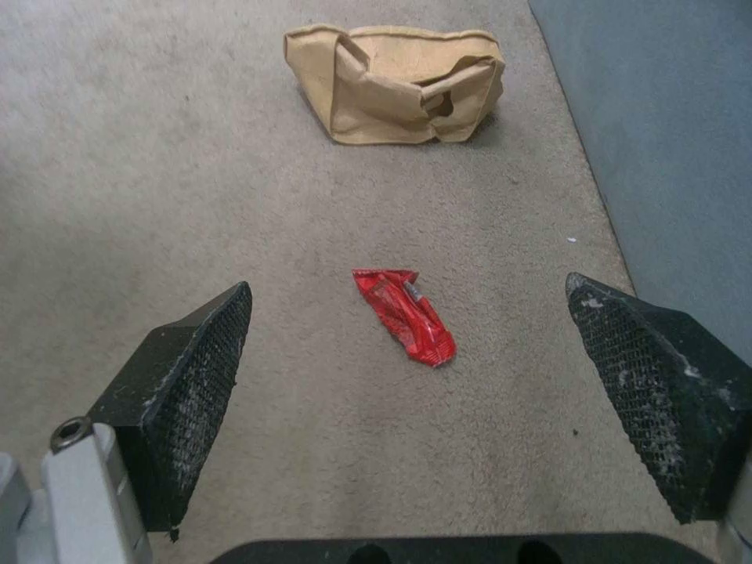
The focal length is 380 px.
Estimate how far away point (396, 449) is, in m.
0.223
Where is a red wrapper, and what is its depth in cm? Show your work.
Pixel: (403, 310)
Edges: (384, 324), (428, 300)
Apparent size = √((428 - 384)² + (324 - 300)²) = 50 px
Physical size ≈ 3.2 cm
Distance = focal length × physical size / apparent size = 380 × 3.2 / 50 = 24.3 cm
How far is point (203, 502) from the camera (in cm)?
19.5
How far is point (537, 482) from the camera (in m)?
0.228
